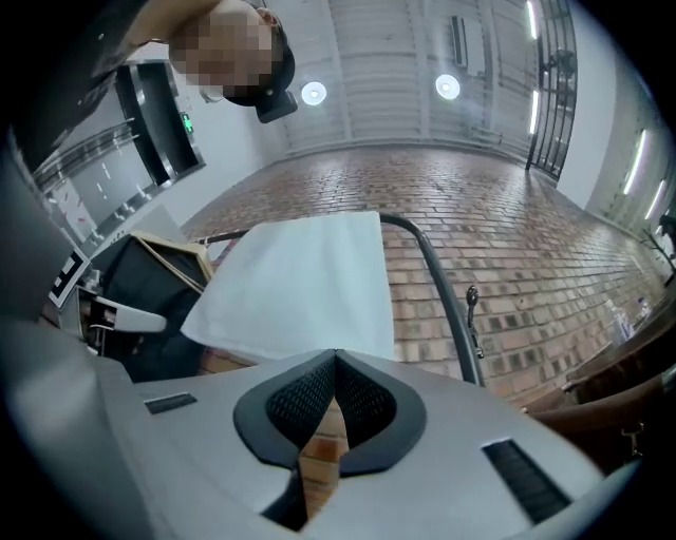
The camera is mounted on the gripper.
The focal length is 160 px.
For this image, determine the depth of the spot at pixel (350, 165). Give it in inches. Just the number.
68.3
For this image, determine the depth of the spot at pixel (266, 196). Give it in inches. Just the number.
54.0
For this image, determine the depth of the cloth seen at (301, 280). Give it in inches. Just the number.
11.2
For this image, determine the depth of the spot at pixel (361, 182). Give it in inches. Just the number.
47.3
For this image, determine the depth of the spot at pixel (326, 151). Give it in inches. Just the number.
121.1
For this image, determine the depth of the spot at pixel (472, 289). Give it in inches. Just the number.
8.1
